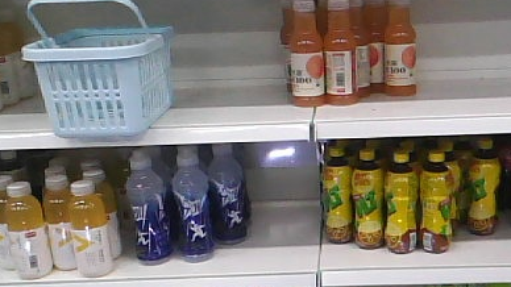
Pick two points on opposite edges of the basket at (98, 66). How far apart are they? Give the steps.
Physical span ≈ 23.8 cm
Edge pixels: (34, 66), (170, 66)
Apparent span = 170 - 34 = 136 px
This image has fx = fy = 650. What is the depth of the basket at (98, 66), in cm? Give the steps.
Depth = focal length × physical span / apparent span = 650 × 23.8 / 136 = 113.8 cm
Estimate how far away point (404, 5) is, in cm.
126.9
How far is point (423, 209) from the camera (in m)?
1.278
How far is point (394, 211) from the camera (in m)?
1.275
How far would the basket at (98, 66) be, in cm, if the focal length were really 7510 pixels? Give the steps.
Depth = focal length × physical span / apparent span = 7510 × 23.8 / 136 = 1314.2 cm
